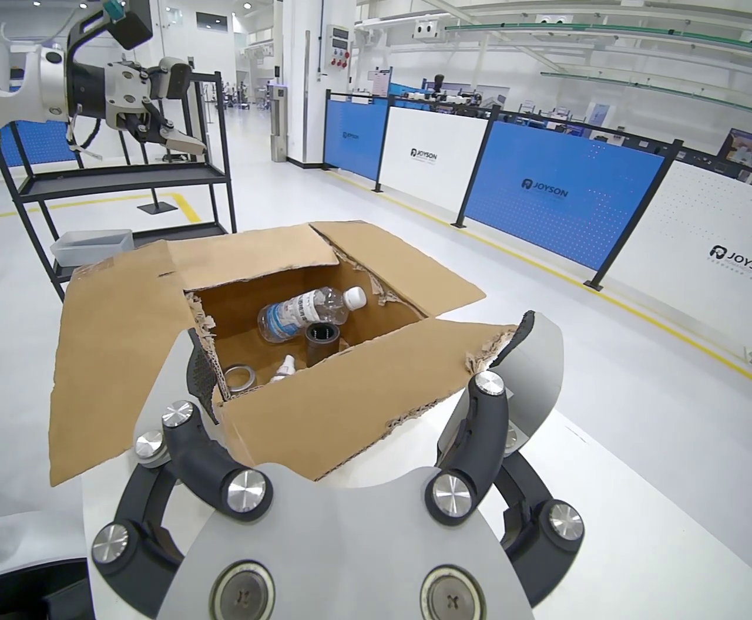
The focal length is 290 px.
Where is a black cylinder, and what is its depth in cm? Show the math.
Location: (323, 345)
Opposite edges: (307, 345), (339, 342)
Span in pixels = sqrt((339 - 307)^2 + (345 - 342)^2) = 32 px
True span: about 4.4 cm
Distance from the camera = focal length * true span / span in pixels = 290 * 4.4 / 32 = 39.9 cm
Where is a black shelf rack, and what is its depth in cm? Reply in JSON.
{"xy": [117, 175], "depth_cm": 119.6}
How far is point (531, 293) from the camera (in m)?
2.12
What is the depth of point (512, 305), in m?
1.94
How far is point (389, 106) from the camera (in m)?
3.39
